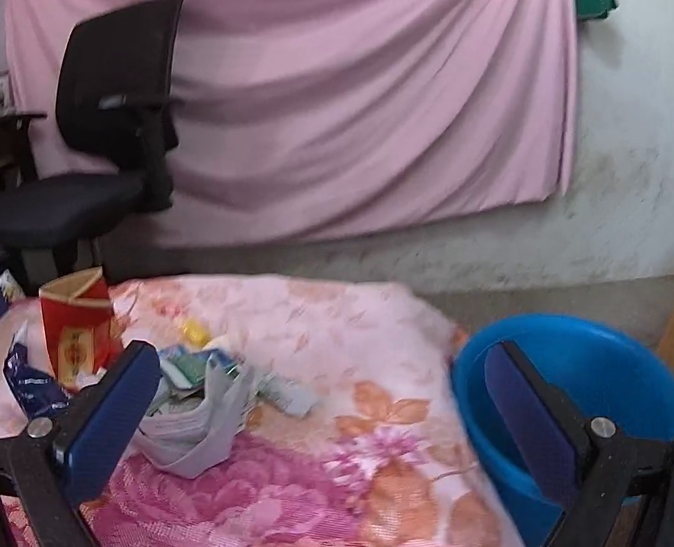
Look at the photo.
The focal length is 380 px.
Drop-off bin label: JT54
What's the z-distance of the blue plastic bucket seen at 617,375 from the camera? Roughly 35.8 centimetres
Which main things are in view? Chair, hanging cloth, floral cloth, wrappers, tub, gripper
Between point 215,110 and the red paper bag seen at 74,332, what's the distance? Roughly 91.3 centimetres
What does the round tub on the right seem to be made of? It seems to be made of plastic.
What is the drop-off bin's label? The drop-off bin's label is JT54.
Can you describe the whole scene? A gripper with two dark blue padded fingers is held over a surface covered in a pink floral cloth, with wrappers and small packets gathered on the left. A blue tub stands to the right. Behind them are a black chair and a pink cloth hanging against a pale wall.
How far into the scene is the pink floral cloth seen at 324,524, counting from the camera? Roughly 16.6 centimetres
